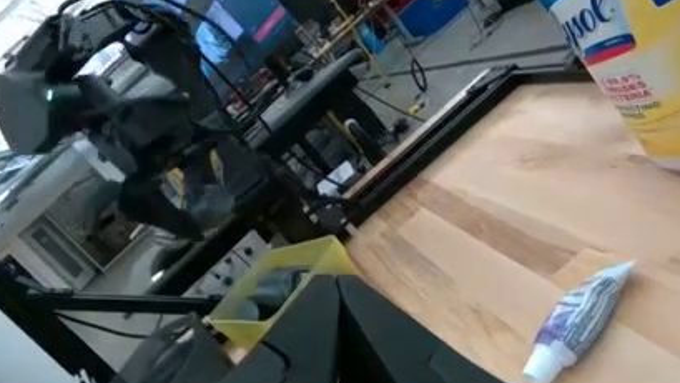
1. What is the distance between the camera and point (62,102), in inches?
18.5
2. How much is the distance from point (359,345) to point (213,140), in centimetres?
53.2
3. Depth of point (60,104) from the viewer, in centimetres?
46.9
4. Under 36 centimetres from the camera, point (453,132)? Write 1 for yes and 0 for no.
0
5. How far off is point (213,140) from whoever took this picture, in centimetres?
58.7
